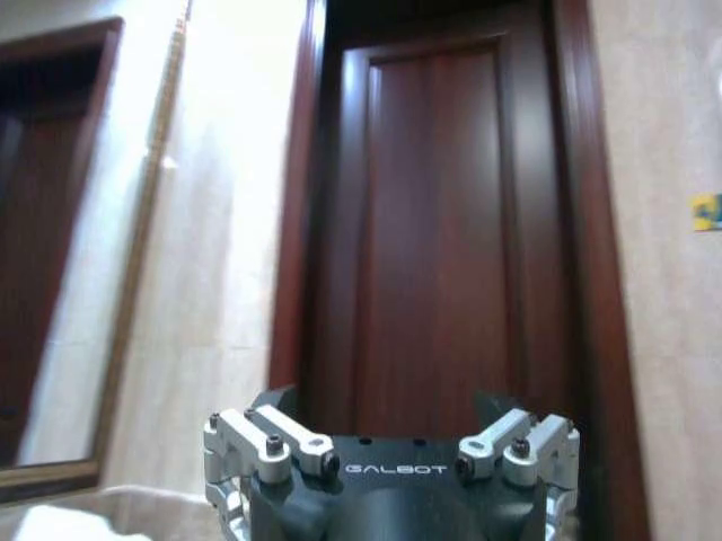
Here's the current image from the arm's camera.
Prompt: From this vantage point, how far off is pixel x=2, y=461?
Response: That's 1.036 metres.

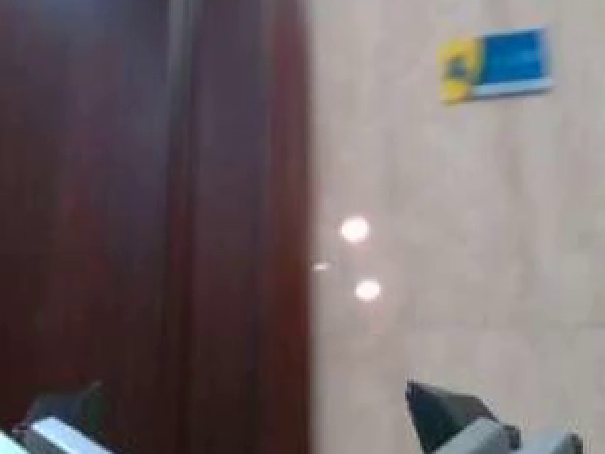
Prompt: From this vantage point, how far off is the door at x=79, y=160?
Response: That's 0.940 metres.

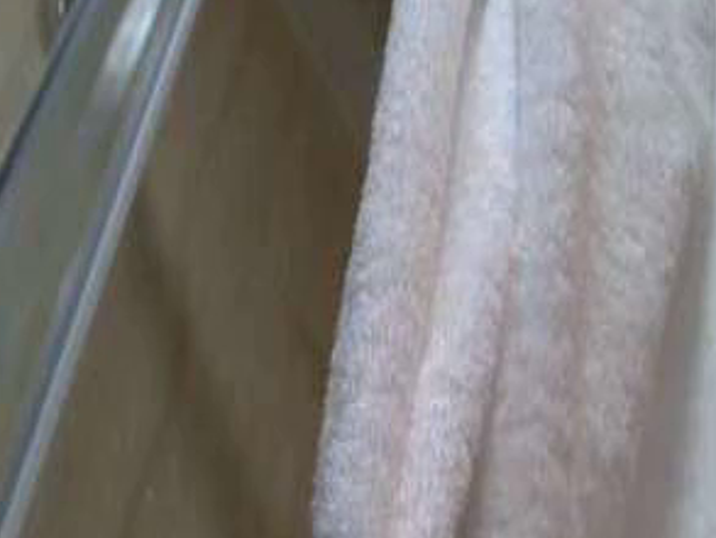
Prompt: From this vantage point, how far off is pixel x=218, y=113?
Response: That's 1.343 metres.

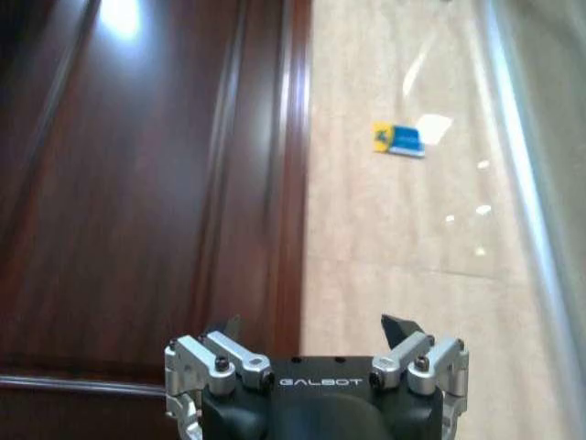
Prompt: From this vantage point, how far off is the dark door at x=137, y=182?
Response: That's 0.715 metres.

